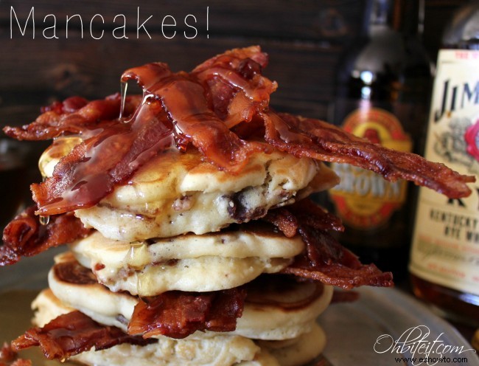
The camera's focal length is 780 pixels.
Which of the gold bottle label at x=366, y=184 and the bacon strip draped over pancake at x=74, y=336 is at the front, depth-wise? bacon strip draped over pancake
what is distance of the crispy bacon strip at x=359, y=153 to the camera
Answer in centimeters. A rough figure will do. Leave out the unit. 30
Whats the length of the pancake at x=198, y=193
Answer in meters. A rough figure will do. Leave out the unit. 0.10
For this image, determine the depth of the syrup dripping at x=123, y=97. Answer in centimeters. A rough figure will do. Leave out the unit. 34
